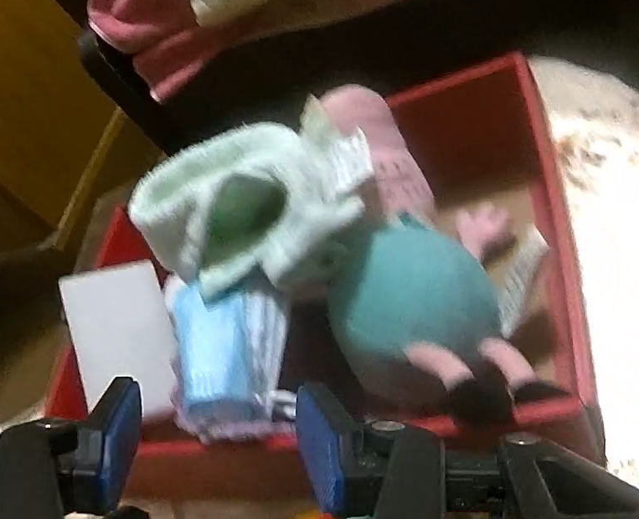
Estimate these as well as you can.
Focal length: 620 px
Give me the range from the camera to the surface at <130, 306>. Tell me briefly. In camera coordinates, the surface at <130, 306> has a depth of 348 mm.
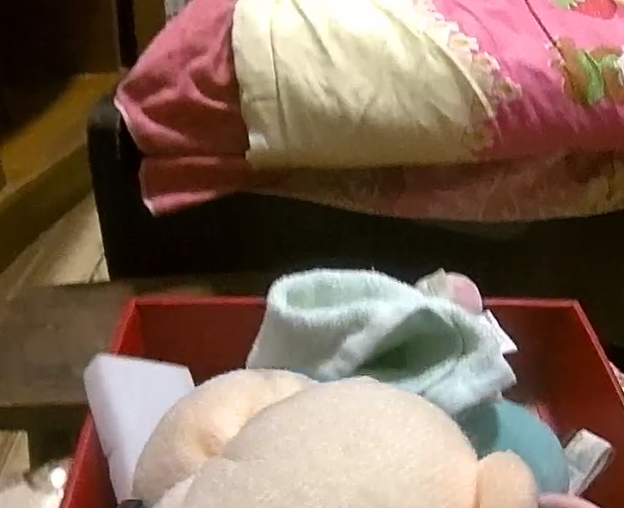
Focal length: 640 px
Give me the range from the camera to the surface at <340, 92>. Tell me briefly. In camera coordinates, the surface at <340, 92> has a depth of 465 mm.
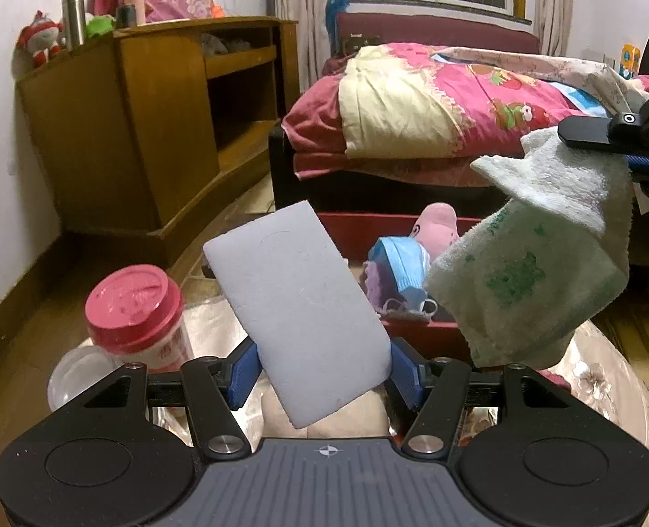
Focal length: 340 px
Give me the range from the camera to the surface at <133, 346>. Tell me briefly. In camera coordinates, the surface at <133, 346> has a depth of 198 mm.
